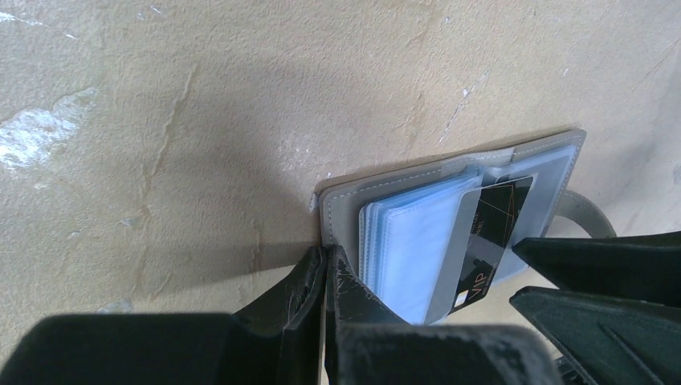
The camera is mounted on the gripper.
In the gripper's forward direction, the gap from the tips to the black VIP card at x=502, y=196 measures 36 mm.
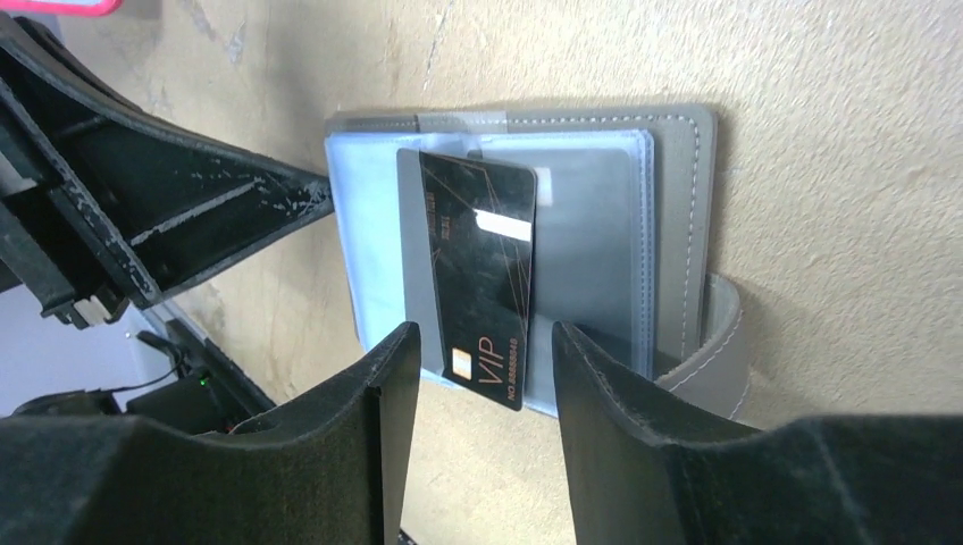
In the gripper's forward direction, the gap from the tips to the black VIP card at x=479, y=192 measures 33 mm.
